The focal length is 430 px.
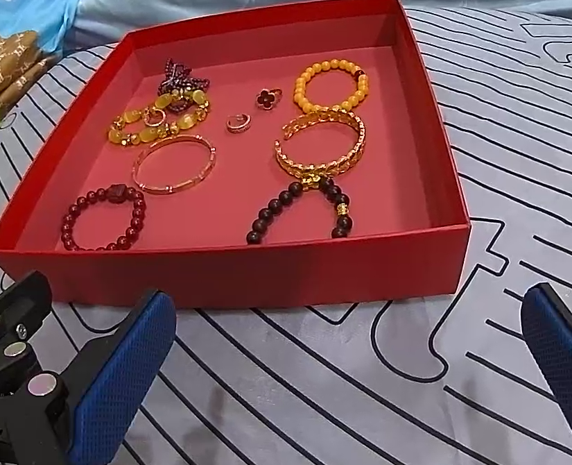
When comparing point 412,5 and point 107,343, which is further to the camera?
point 412,5

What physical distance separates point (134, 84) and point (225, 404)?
0.942ft

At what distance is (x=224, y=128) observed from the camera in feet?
0.970

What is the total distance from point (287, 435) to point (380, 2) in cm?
30.4

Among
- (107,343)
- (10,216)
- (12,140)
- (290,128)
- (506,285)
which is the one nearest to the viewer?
(107,343)

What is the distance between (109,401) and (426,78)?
0.207 meters

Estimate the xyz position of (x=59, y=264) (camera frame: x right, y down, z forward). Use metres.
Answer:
(-0.108, 0.018, 0.185)

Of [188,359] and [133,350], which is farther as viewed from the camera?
[188,359]

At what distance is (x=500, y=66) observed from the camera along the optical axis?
0.289m

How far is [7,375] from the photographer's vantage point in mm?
83

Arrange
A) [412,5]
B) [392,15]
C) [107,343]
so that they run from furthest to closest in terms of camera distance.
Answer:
[412,5], [392,15], [107,343]

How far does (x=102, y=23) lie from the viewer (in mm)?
505

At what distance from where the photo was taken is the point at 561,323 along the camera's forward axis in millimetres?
82

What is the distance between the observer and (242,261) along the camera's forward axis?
0.168m

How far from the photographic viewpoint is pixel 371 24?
1.024ft

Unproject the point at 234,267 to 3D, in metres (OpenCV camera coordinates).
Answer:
(-0.021, 0.014, 0.171)

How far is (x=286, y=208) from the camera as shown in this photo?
235 millimetres

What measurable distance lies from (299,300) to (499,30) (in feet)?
1.017

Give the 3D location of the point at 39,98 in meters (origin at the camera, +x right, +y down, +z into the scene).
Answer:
(-0.280, -0.135, 0.403)

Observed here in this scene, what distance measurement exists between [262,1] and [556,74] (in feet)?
1.152

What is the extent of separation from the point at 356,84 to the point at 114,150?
0.190m

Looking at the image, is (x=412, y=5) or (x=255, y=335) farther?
(x=412, y=5)

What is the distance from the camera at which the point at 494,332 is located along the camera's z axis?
169mm
